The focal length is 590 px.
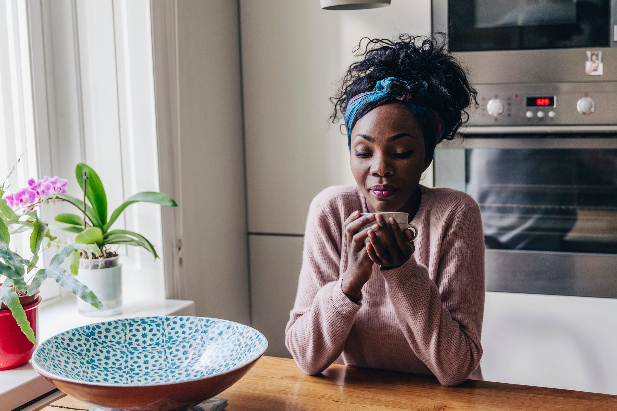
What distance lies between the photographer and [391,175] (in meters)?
0.98

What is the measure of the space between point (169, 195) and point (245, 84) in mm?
561

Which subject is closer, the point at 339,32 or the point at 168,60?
the point at 168,60

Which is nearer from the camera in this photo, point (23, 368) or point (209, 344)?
point (209, 344)

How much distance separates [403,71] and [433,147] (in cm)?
15

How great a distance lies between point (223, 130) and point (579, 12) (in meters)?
1.09

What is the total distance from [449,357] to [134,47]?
43.3 inches

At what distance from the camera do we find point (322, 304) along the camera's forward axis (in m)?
1.04

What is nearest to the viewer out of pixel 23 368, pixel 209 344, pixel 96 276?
pixel 209 344

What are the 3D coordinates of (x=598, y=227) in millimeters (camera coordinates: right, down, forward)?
(835, 64, 1696)

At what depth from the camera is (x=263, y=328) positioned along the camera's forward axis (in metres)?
2.02

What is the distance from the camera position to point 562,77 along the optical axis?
5.47ft

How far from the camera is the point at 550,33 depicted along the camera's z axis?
167 cm

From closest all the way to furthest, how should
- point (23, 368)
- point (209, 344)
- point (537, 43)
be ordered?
point (209, 344), point (23, 368), point (537, 43)

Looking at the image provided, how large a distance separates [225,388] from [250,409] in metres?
0.08

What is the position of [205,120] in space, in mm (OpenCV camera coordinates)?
(-308, -254, 1746)

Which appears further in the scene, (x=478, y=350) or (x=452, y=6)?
(x=452, y=6)

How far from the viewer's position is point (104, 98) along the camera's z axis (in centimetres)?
156

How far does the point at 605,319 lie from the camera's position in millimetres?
1662

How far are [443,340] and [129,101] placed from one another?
1027 millimetres

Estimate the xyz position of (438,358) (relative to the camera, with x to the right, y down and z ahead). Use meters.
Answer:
(0.21, 0.25, 0.95)

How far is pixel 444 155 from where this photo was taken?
1.78 meters

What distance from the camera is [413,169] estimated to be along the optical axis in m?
0.99
